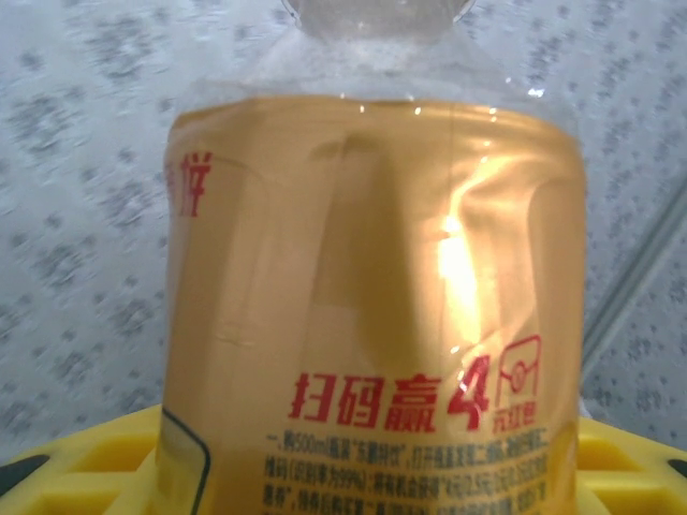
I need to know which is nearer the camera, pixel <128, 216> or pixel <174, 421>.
pixel <174, 421>
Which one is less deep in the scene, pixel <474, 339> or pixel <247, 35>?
pixel <474, 339>
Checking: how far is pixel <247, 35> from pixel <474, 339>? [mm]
359
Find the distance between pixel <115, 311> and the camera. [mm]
427
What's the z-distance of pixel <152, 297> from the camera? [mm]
434
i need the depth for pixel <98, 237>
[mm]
382
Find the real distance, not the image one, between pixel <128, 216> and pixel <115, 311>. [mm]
110
